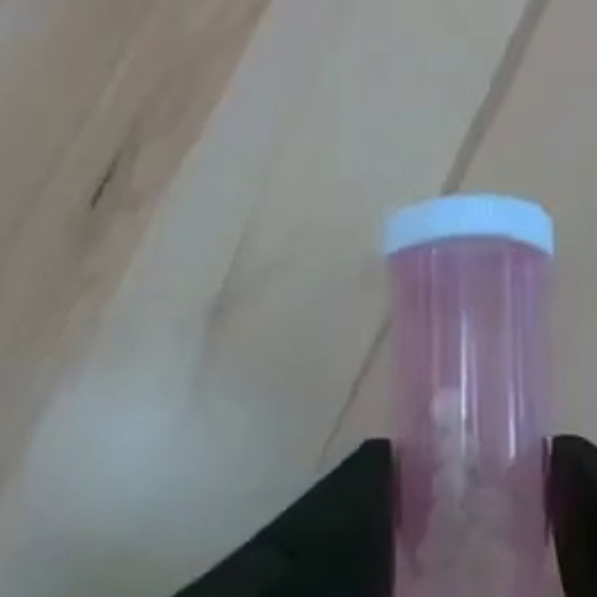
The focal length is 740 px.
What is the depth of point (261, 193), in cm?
12.8
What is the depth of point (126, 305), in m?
0.123
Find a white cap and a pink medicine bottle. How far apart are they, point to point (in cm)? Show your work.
White cap: pixel (467, 227), depth ≈ 10.7 cm
Pink medicine bottle: pixel (467, 403), depth ≈ 10.5 cm
Gap in the image plane ≈ 2.5 cm
Depth gap = 10.7 - 10.5 = 0.2 cm
Distance = sqrt(gap in the image plane^2 + depth gap^2) = sqrt(2.5^2 + 0.2^2) = 2.5 cm
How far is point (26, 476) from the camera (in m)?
0.116
